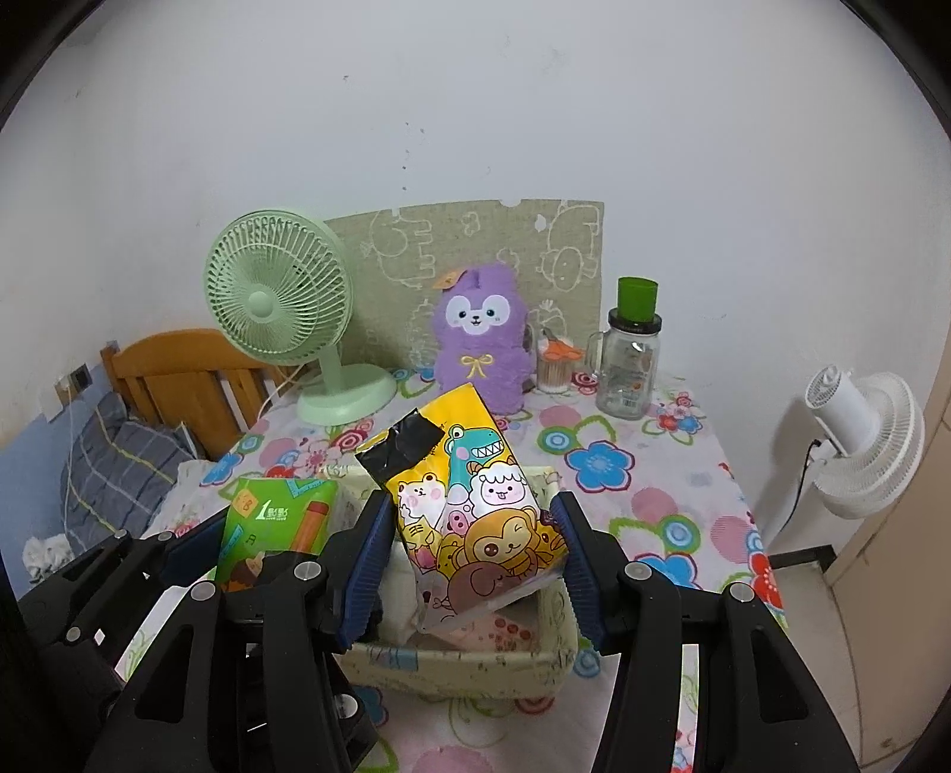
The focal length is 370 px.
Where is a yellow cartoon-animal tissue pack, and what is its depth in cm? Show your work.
Pixel: (470, 506)
Edges: (399, 535), (525, 476)
Size in the image = √((525 - 399)² + (535 - 476)²) = 139 px
Real size ≈ 4.2 cm
Distance from the camera = focal length · real size / size in the image = 370 · 4.2 / 139 = 11.2 cm
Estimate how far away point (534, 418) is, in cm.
49.8
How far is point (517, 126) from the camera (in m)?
0.41
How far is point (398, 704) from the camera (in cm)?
20.1
